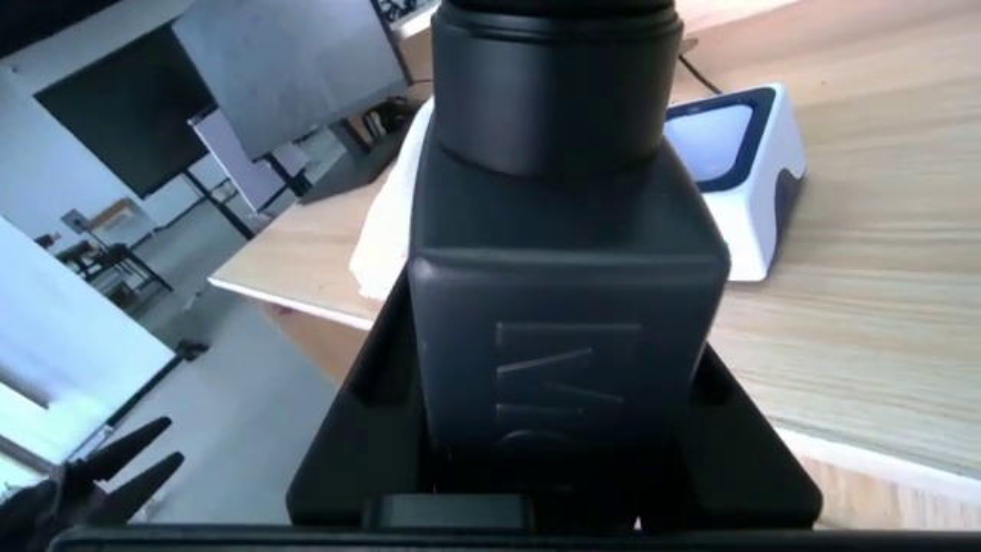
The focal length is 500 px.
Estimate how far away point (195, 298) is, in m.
3.745
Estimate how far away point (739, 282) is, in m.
0.304
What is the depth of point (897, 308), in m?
0.242
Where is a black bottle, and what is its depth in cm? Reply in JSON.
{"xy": [570, 253], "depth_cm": 5.6}
